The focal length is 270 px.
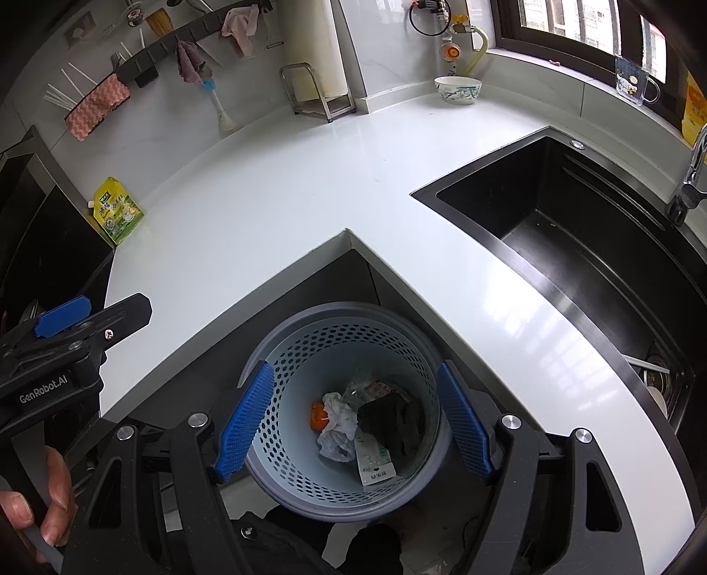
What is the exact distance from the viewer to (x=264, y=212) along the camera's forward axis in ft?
1.266

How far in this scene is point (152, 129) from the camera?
460 millimetres

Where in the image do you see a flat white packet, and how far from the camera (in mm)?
[374, 462], 369 mm

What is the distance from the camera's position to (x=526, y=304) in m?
0.217

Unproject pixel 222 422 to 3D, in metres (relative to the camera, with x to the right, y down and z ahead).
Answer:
(-0.043, 0.039, 0.075)

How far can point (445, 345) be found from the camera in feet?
0.896

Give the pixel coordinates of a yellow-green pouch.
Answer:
(119, 211)

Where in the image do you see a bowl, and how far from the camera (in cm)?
(458, 89), 43.6 cm

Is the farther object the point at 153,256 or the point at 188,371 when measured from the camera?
the point at 153,256

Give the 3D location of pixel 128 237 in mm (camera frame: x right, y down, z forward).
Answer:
(-628, -177, 543)

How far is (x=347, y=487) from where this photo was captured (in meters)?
0.322

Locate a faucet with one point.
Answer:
(689, 177)

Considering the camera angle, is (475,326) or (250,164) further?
(250,164)

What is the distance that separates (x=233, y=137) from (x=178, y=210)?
28.8 centimetres

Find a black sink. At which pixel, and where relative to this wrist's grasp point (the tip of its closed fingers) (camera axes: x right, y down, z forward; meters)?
(575,248), offset (0.480, -0.153, 0.313)

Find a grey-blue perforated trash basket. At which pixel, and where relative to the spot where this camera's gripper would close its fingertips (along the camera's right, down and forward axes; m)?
(287,482), offset (-0.084, 0.188, 0.146)

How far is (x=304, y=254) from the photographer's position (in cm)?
31.4

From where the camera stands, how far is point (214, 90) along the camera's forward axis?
48.6cm

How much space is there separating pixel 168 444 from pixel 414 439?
1.264 feet

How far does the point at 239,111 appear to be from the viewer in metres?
0.571

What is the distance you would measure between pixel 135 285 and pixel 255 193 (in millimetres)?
291

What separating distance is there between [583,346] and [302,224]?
0.352 meters

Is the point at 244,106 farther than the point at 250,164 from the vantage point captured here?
Yes
